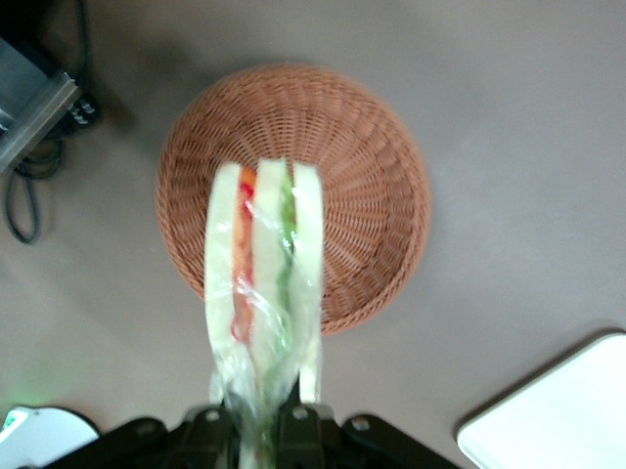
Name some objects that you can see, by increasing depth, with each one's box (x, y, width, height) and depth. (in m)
- black electronic device: [0, 0, 101, 244]; 0.379 m
- brown wicker basket: [156, 64, 274, 270]; 0.429 m

